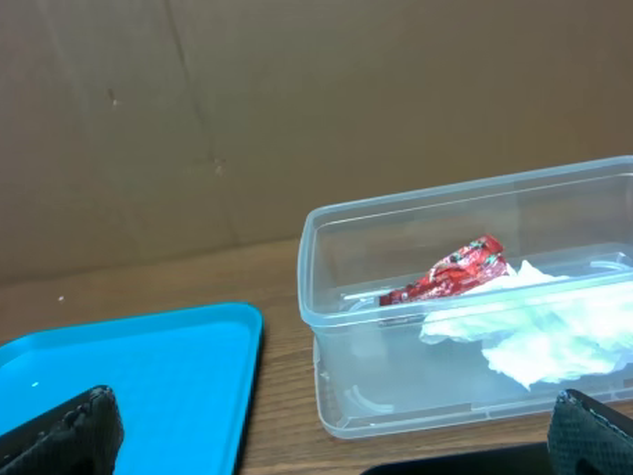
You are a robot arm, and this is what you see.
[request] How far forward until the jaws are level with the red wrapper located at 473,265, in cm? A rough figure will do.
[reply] ~30 centimeters.
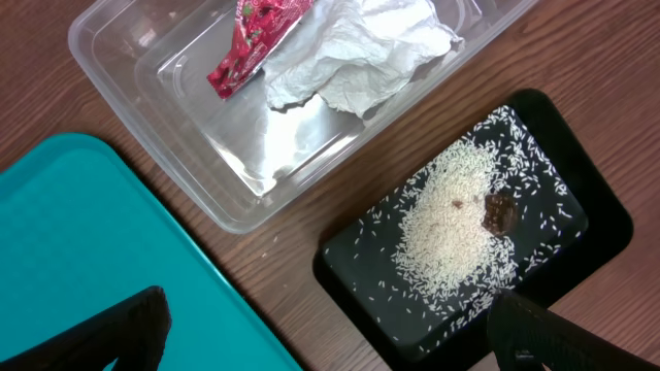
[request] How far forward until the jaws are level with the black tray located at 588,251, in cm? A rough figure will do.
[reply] ~21 centimeters.
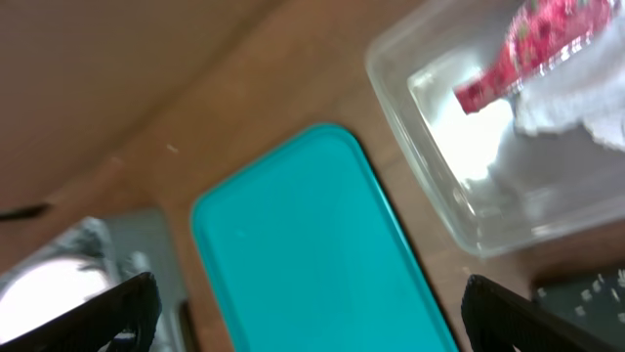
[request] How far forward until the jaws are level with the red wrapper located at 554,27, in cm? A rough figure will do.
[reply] ~21 centimeters.
